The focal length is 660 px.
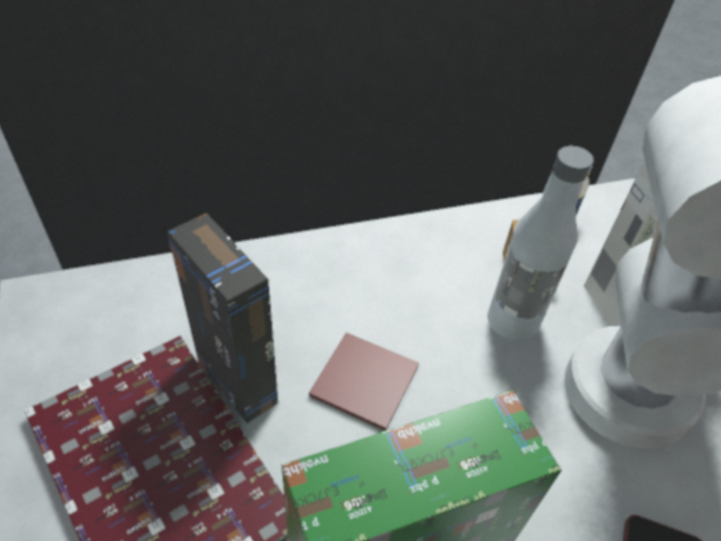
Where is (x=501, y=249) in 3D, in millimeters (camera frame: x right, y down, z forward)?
(176, -26, 827)

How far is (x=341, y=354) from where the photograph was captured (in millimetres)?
697

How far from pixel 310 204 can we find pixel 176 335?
517 millimetres

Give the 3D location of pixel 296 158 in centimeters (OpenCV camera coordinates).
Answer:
(-10.6, -18.6, 109.5)

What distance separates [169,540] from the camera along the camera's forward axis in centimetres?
55.0

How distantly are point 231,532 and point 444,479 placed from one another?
24.4 cm

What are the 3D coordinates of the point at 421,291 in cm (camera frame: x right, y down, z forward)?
(7.1, 2.5, 77.4)

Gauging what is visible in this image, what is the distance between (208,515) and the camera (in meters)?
0.567

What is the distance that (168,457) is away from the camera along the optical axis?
0.601m

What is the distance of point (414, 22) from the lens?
974 mm

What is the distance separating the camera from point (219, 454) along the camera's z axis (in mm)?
606

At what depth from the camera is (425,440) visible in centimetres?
42.4

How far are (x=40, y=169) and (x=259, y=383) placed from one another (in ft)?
1.932

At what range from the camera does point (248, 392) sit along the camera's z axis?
608 millimetres

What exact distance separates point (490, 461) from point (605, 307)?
1.313 ft

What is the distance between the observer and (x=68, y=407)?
62.9 centimetres
